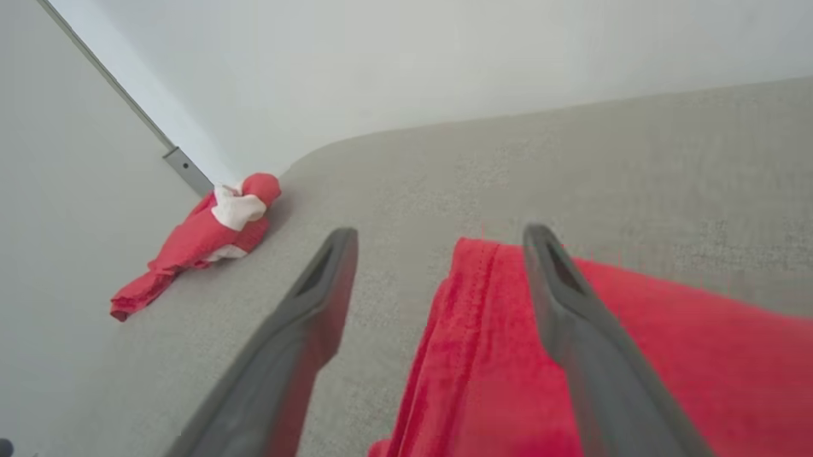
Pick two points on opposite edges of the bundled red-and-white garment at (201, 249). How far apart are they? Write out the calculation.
Actual size ≈ 21.1 cm
Opposite edges: (145, 307), (274, 177)
Size in the image = √((274 - 145)² + (307 - 177)²) = 183 px
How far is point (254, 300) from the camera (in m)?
0.338
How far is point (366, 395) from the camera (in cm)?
21.7
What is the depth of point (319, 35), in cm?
64.3
